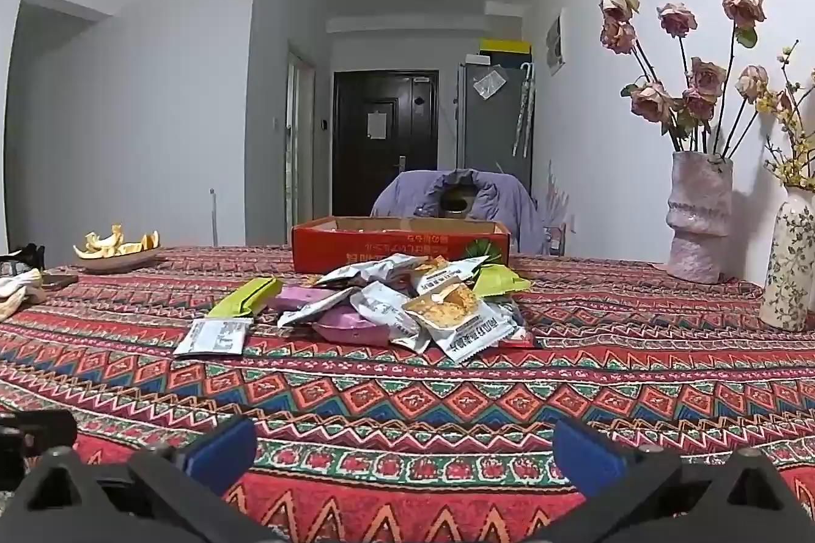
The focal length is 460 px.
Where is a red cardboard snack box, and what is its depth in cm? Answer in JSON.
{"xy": [324, 244], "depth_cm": 67.1}
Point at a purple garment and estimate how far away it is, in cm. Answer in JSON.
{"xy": [501, 200], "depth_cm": 144.7}
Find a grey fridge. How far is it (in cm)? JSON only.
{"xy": [484, 123], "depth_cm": 307.8}
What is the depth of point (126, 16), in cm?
253.1
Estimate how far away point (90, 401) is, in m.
0.271
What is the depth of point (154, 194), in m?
2.945
